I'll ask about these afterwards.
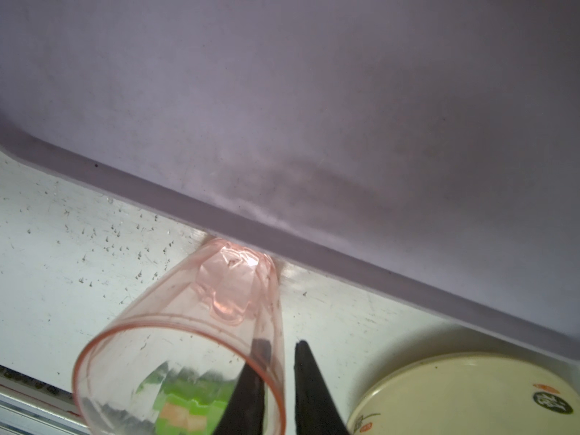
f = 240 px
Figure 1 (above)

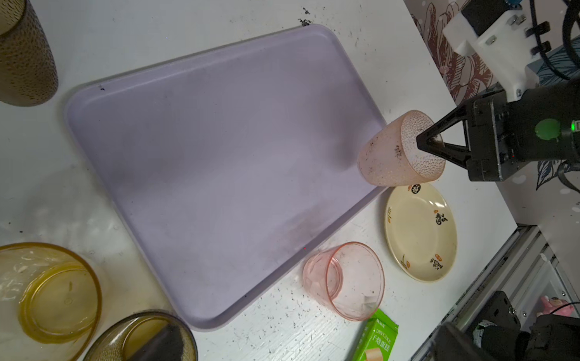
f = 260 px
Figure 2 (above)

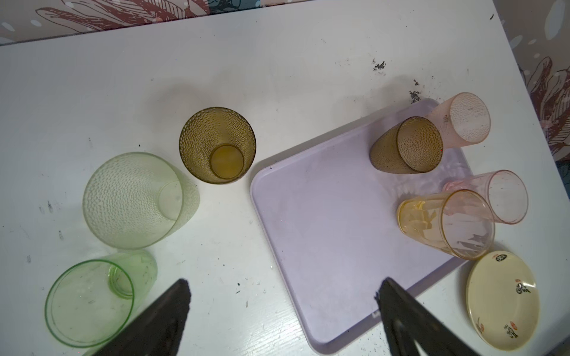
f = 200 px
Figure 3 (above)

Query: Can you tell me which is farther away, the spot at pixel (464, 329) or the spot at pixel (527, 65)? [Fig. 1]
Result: The spot at pixel (464, 329)
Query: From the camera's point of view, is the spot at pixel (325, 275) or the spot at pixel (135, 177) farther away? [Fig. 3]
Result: The spot at pixel (325, 275)
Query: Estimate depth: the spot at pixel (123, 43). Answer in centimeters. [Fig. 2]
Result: Roughly 32.2 cm
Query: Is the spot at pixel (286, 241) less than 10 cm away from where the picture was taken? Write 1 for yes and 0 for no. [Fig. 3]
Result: 0
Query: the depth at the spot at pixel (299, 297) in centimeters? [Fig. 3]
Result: Roughly 29.6 cm
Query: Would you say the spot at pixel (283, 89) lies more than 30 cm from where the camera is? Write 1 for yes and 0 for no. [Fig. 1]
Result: 0
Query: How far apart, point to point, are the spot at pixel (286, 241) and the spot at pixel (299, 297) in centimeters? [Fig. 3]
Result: Roughly 7.9 cm
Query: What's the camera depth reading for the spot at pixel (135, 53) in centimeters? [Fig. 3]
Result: Roughly 29.8 cm
